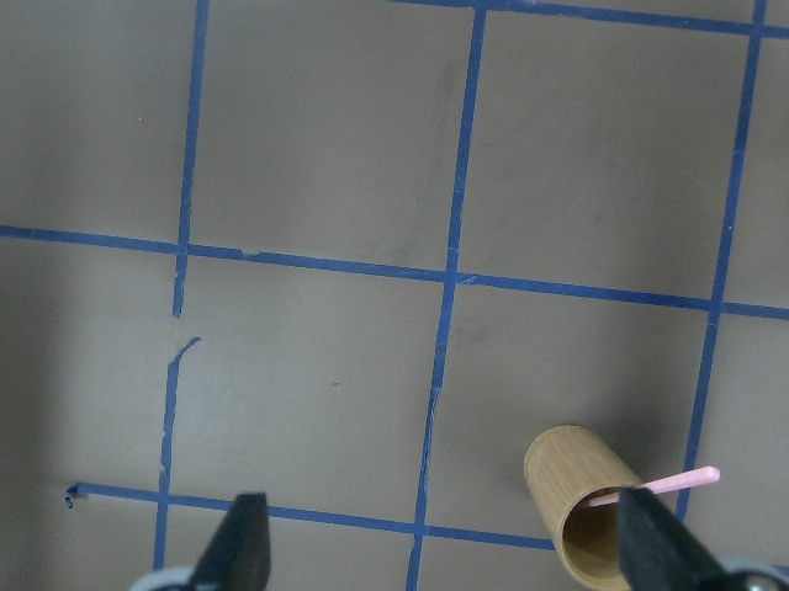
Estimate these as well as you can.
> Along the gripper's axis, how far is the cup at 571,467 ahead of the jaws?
approx. 269 mm
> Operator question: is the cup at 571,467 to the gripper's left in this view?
no
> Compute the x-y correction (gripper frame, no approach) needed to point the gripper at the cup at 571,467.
right: 120 mm, then down: 104 mm
